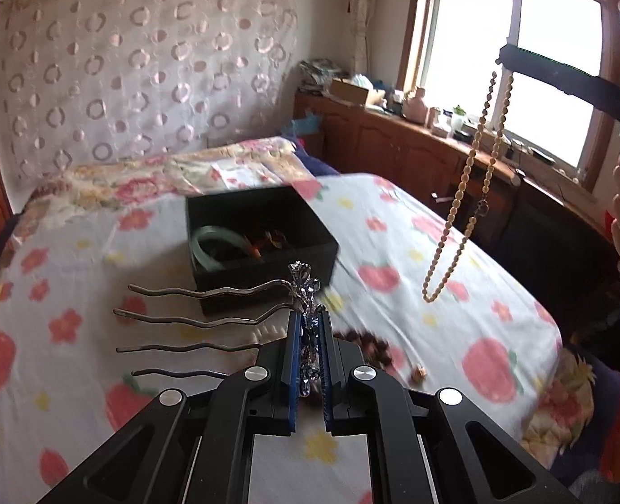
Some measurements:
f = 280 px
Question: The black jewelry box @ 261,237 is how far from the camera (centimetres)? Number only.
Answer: 32.3

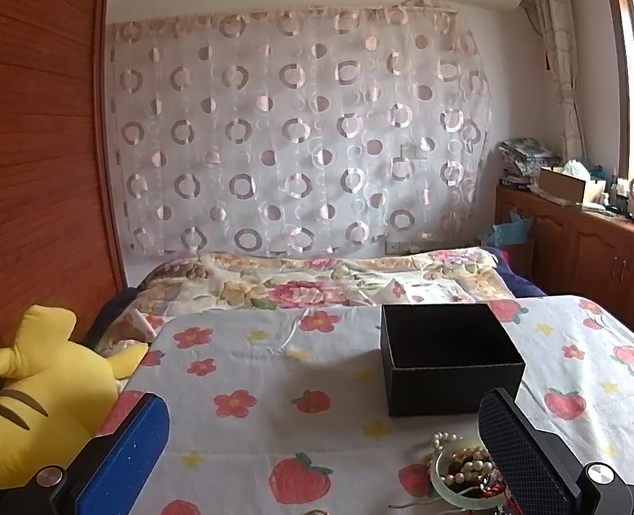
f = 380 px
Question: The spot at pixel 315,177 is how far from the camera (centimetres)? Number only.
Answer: 217.2

